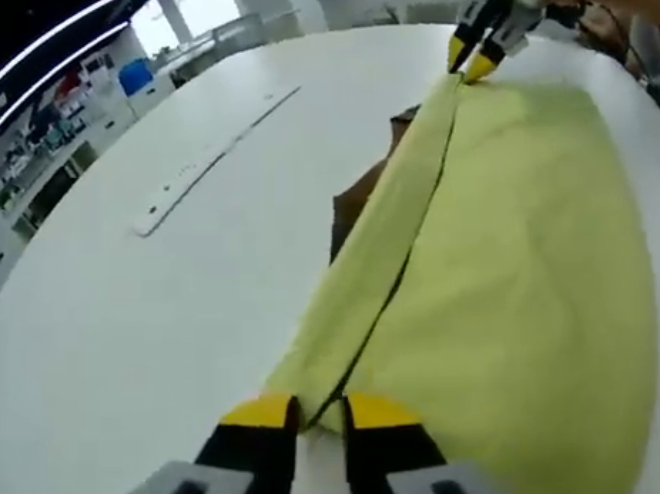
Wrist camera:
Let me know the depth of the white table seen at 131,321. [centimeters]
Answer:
The depth of the white table seen at 131,321 is 19 centimeters.
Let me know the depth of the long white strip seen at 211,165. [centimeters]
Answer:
The depth of the long white strip seen at 211,165 is 31 centimeters.
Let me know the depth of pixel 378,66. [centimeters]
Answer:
The depth of pixel 378,66 is 39 centimeters.
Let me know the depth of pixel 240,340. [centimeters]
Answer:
The depth of pixel 240,340 is 16 centimeters.
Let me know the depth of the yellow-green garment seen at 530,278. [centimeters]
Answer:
The depth of the yellow-green garment seen at 530,278 is 13 centimeters.
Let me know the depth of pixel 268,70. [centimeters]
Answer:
The depth of pixel 268,70 is 54 centimeters.
